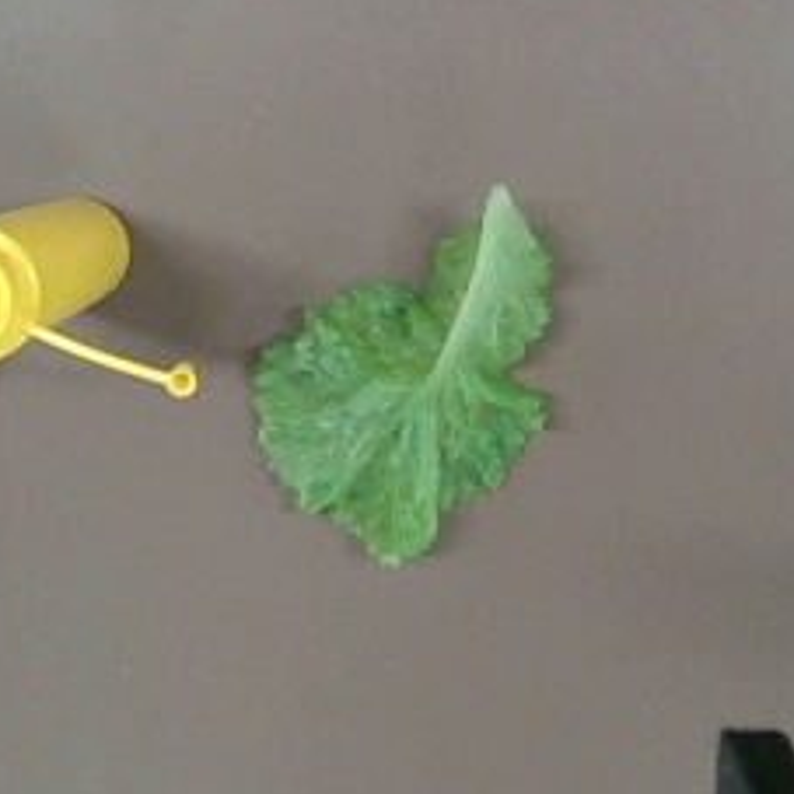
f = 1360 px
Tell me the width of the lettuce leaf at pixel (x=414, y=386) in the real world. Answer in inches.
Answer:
roughly 5.5 in
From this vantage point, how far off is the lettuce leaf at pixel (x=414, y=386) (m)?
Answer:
roughly 0.580 m
